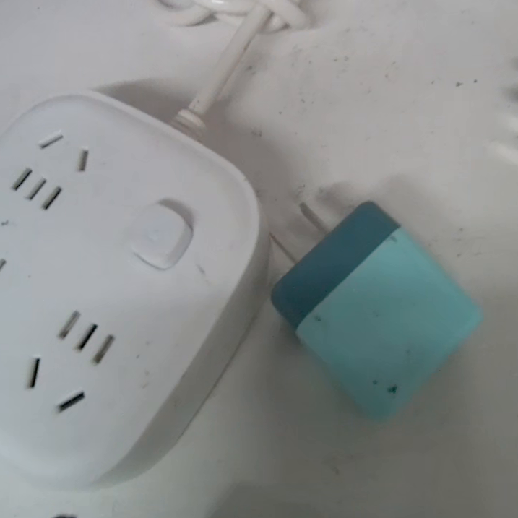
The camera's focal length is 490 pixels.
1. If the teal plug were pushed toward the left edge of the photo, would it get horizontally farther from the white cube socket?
No.
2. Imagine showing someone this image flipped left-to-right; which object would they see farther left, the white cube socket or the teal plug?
The teal plug.
